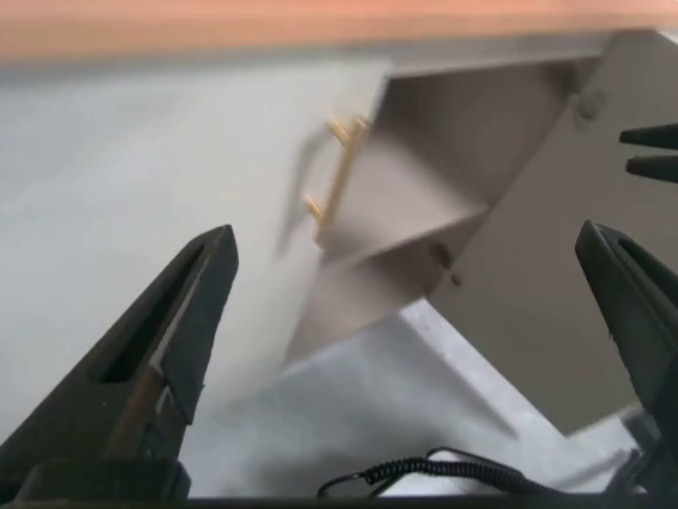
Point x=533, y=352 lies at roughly 855 mm from the camera.
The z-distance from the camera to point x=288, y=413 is 886 mm.
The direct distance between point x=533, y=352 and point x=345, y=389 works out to 381 mm.
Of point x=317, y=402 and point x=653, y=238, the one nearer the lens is point x=653, y=238.
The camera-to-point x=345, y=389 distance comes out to 947 mm.
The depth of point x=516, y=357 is 892 mm.
